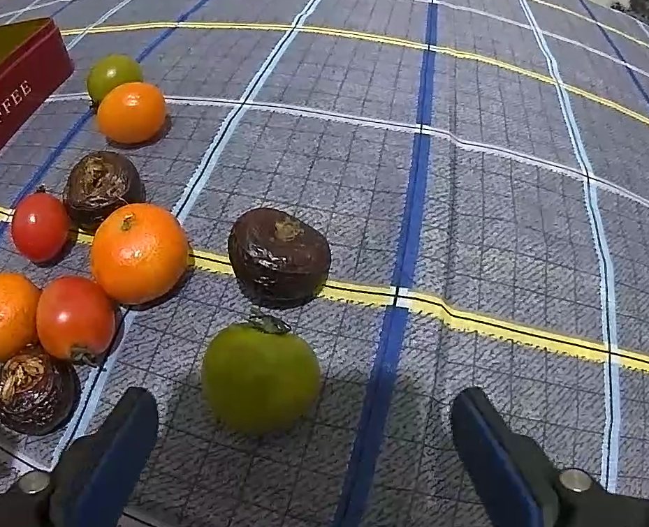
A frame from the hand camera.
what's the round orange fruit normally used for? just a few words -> eating or juicing
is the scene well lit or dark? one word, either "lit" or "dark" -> lit
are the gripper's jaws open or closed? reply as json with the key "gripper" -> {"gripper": "open"}
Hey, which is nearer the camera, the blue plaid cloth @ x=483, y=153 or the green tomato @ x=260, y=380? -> The green tomato
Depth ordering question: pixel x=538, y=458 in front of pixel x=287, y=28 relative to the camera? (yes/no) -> Yes
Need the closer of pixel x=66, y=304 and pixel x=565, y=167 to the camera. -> Pixel x=66, y=304
